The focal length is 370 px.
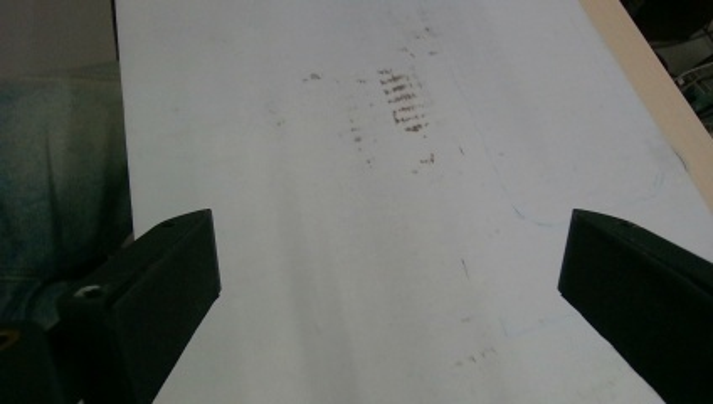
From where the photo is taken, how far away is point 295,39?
1.152ft

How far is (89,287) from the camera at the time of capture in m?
0.060

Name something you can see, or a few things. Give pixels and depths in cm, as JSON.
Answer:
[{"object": "white sheet", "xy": [353, 209], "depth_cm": 29.7}]

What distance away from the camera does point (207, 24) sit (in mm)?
343

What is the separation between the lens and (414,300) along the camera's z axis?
277 millimetres

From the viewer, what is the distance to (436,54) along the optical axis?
0.371 meters

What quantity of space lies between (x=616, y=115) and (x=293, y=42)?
339 millimetres

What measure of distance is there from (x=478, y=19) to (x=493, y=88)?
0.093m

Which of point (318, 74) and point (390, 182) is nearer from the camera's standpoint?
point (390, 182)

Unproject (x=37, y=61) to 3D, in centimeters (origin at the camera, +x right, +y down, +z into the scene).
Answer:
(-88.7, -39.0, 101.3)

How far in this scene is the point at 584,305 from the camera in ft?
0.293

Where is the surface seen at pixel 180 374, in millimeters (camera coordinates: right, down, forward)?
(-115, 113, 237)

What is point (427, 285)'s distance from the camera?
11.14 inches

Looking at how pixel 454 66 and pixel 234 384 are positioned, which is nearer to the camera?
pixel 234 384

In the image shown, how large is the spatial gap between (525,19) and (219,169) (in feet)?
1.219

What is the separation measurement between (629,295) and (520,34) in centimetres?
40.4

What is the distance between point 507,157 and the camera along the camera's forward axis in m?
0.339

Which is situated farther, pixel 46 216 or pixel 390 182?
pixel 46 216
